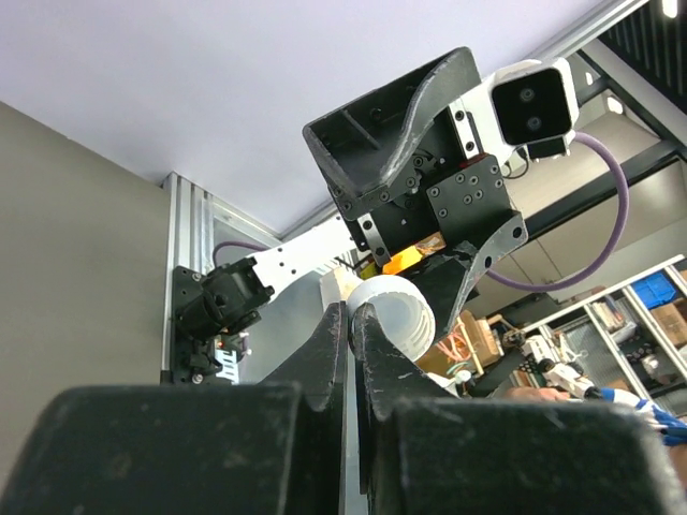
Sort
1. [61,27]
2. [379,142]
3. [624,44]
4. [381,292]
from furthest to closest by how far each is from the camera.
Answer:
[624,44], [61,27], [379,142], [381,292]

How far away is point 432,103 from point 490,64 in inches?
25.26

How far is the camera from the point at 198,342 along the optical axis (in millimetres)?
605

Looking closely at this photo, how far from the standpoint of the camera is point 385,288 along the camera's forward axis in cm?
14.4

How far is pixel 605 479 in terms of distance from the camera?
0.032 m

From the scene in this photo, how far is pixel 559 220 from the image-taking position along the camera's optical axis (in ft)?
12.944

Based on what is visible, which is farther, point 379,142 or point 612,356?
point 612,356

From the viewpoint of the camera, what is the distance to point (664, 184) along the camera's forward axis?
365.3 cm

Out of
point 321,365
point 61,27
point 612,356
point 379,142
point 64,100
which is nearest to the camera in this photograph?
point 321,365

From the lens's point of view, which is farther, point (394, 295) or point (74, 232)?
point (74, 232)

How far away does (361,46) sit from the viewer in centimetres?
67.3

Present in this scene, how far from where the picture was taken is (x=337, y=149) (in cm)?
22.1

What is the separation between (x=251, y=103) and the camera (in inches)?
27.76

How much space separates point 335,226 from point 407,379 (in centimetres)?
53.7

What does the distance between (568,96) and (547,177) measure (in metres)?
4.200

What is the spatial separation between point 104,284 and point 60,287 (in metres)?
0.056

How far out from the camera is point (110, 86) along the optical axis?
62.3 centimetres

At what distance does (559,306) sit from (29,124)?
416.2 cm

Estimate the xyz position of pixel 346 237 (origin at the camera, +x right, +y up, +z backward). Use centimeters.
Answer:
(-0.4, 3.0, -61.6)

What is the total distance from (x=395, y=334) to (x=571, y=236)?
176.34 inches

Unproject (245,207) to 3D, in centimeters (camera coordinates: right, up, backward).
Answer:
(-22.4, 10.9, -90.8)

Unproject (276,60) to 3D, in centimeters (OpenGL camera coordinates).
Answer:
(-11.4, 31.1, -65.6)

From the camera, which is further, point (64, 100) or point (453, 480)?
point (64, 100)
